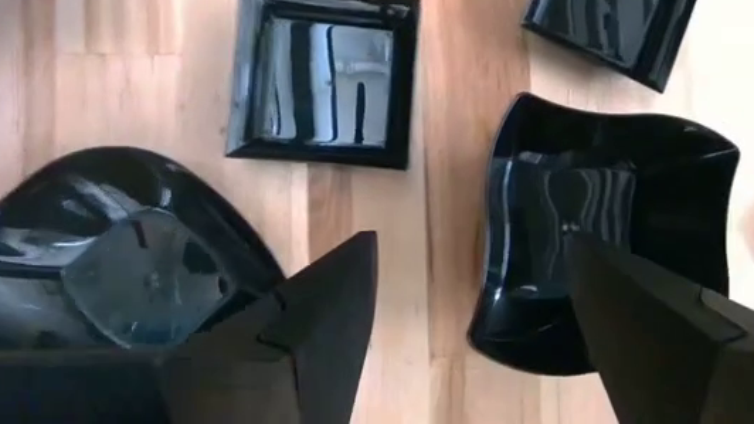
The lateral move that lines the hand up with the square plate at <325, 73> is 51 millimetres to the left.
From the wrist cam's viewpoint, getting the tool on the square plate at <325, 73> means going up.
Only counting the approach direction, the square plate at <325, 73> is forward of the fingertip plane by 70 millimetres.
